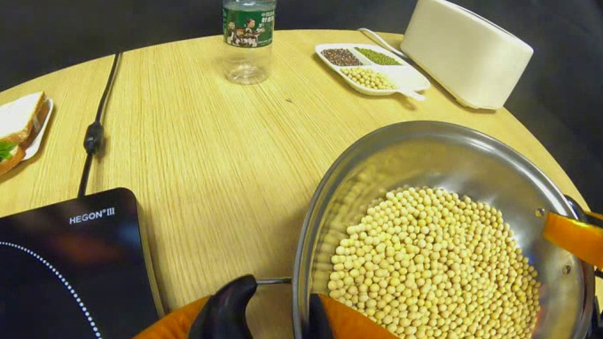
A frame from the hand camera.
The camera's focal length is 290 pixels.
Would you say the induction cooktop seen at x=30, y=284 or pixel x=132, y=83 is farther from the camera? Pixel x=132, y=83
Quick one: depth of pixel x=90, y=46? I need it in millimeters. About 400 millimeters
The induction cooktop seen at x=30, y=284 to pixel x=409, y=244, how far? I need it in millimeters. About 269 millimeters
Depth-wise, which is further back, pixel x=409, y=244 or pixel x=129, y=195? Pixel x=409, y=244
what is distance between pixel x=104, y=140 and pixel x=447, y=304
I need it in millimeters. About 362 millimeters
Tell me the distance from the viewpoint to pixel x=104, y=140. I need it in millimeters. About 249 millimeters
How far are pixel x=107, y=292 and pixel x=129, y=195 from each other? I need it in millimeters. About 78 millimeters
depth from camera for pixel x=107, y=292
I need it in millimeters. About 117 millimeters
